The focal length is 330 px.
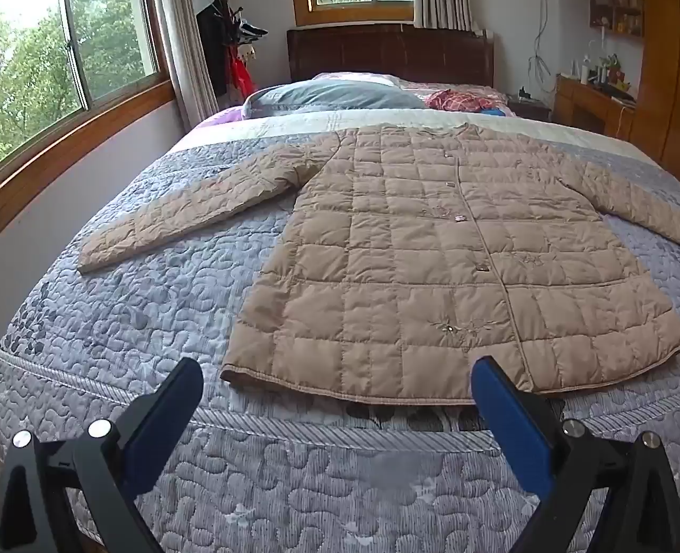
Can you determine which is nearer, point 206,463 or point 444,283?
point 206,463

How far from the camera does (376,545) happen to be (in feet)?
0.523

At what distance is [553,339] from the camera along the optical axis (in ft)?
0.790

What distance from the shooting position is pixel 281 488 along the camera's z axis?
0.194m

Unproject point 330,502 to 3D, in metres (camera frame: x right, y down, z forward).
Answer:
(-0.006, 0.156, 0.185)

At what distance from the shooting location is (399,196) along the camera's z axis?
1.381 ft

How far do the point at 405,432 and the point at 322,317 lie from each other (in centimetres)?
11.9

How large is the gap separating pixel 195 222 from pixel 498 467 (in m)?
0.453

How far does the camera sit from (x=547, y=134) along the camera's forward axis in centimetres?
64.4

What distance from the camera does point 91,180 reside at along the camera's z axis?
1092 millimetres

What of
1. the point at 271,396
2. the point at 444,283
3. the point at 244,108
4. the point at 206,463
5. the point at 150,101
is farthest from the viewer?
the point at 150,101

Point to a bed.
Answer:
[45,392]

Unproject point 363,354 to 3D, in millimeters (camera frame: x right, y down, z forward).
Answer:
(19, 61, 250)

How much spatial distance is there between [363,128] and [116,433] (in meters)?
0.655

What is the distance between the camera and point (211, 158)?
2.054 feet

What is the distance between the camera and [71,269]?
393 millimetres

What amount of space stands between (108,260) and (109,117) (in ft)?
4.342

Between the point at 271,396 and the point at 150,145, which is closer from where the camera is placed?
the point at 271,396
